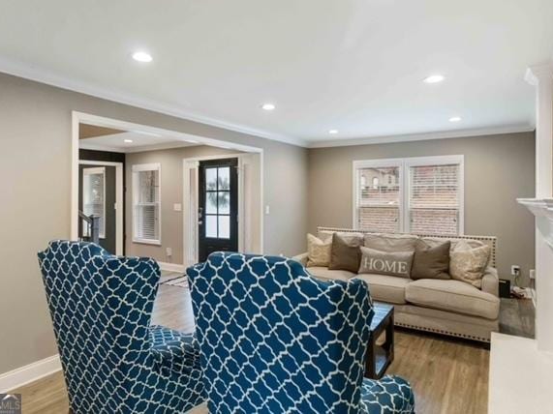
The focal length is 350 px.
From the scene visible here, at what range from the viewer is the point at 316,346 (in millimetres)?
1039

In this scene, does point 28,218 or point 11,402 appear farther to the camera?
point 28,218

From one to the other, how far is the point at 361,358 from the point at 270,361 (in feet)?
0.95

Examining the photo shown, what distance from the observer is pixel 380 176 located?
6041mm

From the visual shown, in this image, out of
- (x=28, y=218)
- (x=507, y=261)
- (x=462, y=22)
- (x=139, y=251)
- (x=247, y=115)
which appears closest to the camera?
(x=462, y=22)

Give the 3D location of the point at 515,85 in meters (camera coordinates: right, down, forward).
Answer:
(2.14, -1.09, 3.20)

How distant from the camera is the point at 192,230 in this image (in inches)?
256

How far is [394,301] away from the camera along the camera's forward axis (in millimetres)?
3722

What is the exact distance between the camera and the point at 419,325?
363cm

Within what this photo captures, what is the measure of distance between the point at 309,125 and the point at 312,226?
2.31 m

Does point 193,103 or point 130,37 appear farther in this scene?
point 193,103

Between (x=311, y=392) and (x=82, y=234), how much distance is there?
5.80 m

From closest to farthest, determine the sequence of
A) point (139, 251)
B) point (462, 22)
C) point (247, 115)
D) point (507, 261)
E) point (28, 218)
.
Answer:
point (462, 22) < point (28, 218) < point (247, 115) < point (507, 261) < point (139, 251)

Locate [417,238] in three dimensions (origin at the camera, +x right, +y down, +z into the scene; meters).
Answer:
(1.72, 0.38, 4.32)

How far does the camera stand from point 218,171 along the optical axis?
6.26m

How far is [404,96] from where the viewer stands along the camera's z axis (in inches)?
137

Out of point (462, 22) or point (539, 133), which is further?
point (539, 133)

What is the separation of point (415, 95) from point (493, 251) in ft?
6.80

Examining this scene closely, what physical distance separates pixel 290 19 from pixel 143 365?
1965 millimetres

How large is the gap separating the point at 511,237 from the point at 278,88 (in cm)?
407

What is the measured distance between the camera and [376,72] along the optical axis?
2811 millimetres

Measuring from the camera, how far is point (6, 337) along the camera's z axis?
2.58 meters

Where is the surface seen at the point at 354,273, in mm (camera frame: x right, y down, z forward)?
(967, 818, 4374)
